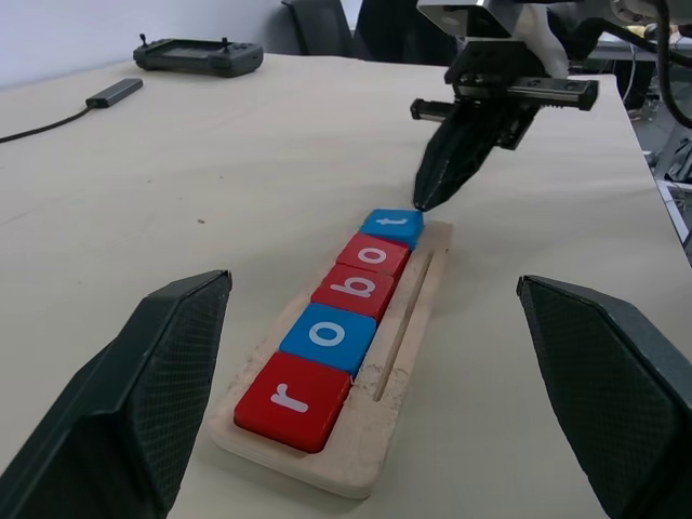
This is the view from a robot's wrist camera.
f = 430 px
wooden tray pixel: x=402, y=348
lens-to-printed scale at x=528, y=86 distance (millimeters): Not in this picture
